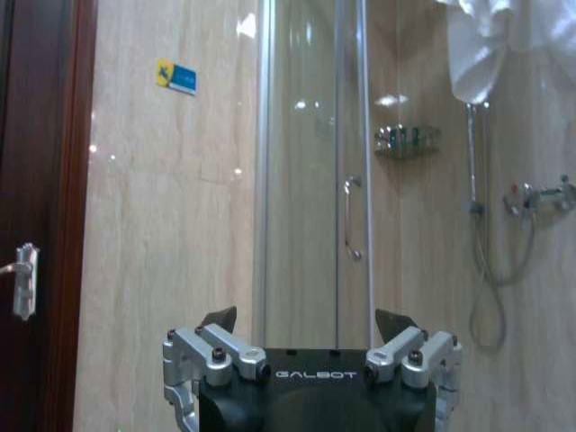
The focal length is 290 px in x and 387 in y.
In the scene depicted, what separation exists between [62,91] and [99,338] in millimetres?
493

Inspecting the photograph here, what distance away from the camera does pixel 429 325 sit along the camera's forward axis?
50.86 inches

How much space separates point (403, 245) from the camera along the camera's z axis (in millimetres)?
1449

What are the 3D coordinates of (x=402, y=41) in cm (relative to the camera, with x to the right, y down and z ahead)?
(59.2, -69.1, 153.9)

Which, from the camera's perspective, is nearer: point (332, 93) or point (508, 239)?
point (332, 93)

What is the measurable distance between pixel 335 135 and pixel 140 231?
0.569 m

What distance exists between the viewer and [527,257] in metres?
1.044

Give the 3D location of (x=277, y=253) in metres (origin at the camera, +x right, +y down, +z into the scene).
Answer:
(-0.043, 0.091, 0.968)

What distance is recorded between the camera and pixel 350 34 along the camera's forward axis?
2.480 feet

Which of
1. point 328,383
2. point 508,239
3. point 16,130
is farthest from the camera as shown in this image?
point 508,239

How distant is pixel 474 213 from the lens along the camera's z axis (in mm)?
1182

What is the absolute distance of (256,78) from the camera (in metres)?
1.056

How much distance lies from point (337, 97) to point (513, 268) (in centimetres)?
86.3

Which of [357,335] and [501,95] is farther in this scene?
[501,95]

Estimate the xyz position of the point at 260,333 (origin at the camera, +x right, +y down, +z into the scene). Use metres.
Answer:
(-0.100, 0.289, 0.963)

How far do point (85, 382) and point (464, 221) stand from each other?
137.4 centimetres

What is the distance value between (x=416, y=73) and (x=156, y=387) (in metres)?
1.497

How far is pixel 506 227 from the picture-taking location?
1104 mm

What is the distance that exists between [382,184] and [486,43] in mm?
848

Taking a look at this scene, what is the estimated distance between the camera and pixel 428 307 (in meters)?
1.317

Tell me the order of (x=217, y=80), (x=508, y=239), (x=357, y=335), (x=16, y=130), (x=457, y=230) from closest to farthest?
(x=357, y=335)
(x=16, y=130)
(x=217, y=80)
(x=508, y=239)
(x=457, y=230)

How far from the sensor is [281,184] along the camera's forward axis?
1.007 m
